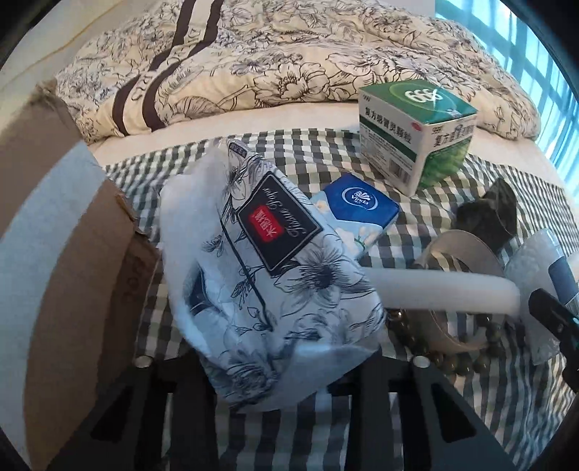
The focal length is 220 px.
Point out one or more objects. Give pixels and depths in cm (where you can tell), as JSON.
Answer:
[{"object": "soft floral tissue pack", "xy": [267, 290], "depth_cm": 7.6}, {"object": "cardboard box", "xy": [65, 272]}, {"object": "white tube", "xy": [445, 290], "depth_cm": 8.3}, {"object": "tape roll", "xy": [459, 254], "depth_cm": 12.9}, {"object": "bead bracelet", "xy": [463, 366]}]

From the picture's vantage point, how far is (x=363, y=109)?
0.507 ft

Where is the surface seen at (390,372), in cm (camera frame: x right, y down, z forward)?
(3.9, 4.4, 6.4)

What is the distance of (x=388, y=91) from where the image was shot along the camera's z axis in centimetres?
13.0

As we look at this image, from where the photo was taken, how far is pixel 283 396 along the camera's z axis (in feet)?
0.206

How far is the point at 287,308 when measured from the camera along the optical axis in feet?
0.232

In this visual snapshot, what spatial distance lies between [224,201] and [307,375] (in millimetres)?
78

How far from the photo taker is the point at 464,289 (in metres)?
0.080

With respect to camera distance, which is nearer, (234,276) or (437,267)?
(234,276)

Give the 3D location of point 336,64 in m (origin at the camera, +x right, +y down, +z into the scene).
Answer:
(0.080, -0.265, 0.233)

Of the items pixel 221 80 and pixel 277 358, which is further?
pixel 221 80

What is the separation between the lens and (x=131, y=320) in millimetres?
115

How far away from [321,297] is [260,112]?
0.978ft

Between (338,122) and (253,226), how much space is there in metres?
0.225

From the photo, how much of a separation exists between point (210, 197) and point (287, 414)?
0.117 m

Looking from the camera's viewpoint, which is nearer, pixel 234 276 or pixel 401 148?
pixel 234 276

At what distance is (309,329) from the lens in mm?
65

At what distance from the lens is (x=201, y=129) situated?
27.3cm
